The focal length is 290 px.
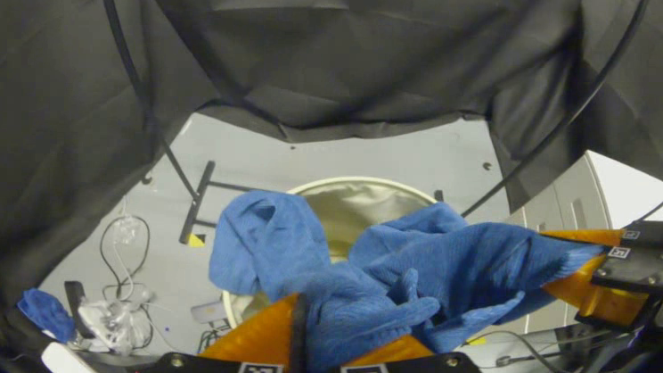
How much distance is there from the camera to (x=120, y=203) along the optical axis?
2.749 ft

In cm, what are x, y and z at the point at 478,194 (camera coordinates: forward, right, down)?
(105.2, 59.5, 5.2)

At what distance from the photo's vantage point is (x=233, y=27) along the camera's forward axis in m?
0.641

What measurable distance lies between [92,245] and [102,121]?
1.666 ft

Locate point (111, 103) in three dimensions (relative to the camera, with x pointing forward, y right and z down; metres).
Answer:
(0.652, -0.682, -0.262)

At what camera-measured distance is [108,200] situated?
2.600 feet

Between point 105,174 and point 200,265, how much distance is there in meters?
0.476

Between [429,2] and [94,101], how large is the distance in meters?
0.996

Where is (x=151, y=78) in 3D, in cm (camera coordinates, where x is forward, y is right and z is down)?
(75.9, -61.3, -39.7)

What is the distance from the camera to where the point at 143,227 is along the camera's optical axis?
0.820 metres

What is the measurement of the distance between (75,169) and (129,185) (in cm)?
26.2

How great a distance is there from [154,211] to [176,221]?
10.0 centimetres

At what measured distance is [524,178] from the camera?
1104mm

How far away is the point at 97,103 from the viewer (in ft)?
1.973

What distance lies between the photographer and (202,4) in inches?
22.11

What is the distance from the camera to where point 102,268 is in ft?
2.321

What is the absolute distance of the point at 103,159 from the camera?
0.713 meters
